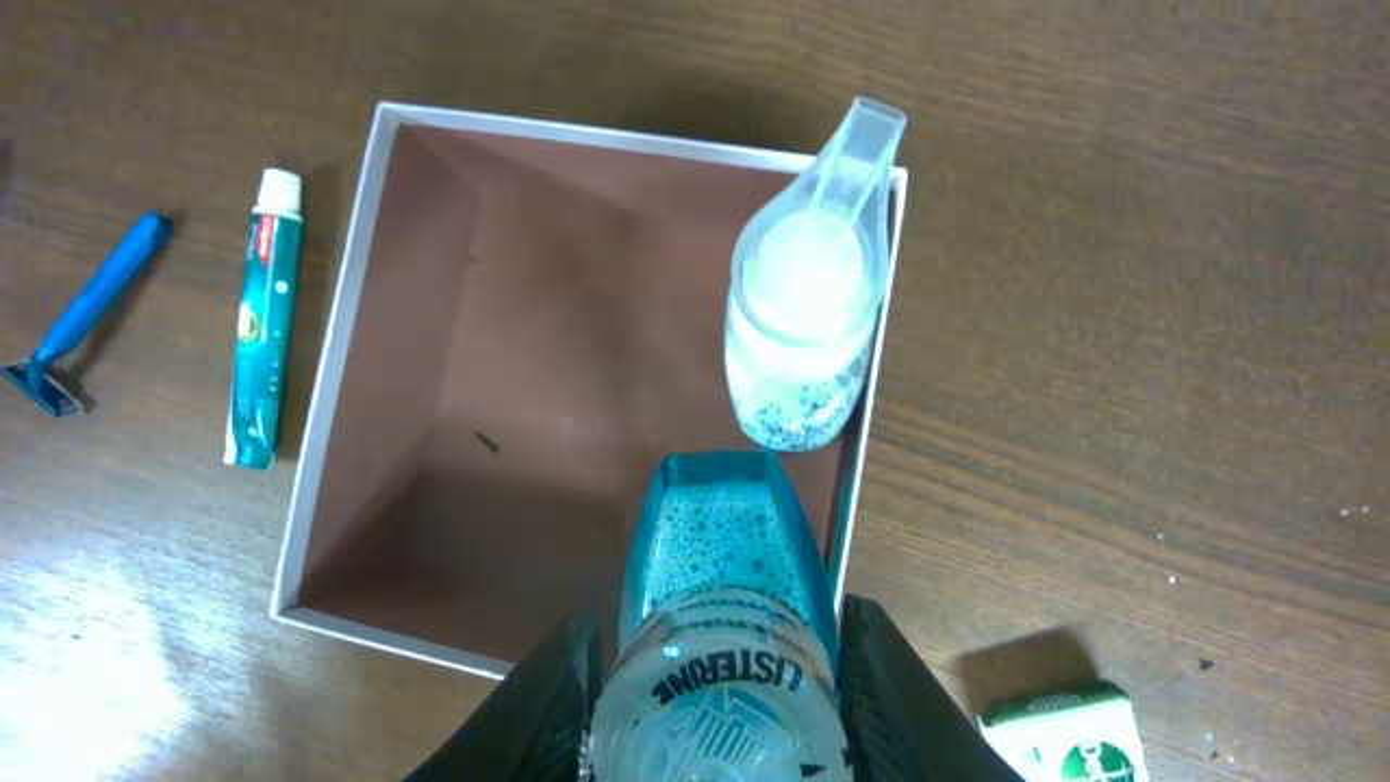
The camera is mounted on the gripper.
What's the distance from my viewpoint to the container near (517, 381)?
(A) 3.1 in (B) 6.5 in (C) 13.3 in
(C)
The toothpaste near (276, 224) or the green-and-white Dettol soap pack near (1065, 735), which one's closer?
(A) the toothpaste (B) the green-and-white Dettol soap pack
(B)
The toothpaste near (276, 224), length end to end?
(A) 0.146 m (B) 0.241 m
(A)
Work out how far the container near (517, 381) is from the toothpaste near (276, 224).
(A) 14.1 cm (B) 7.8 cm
(A)
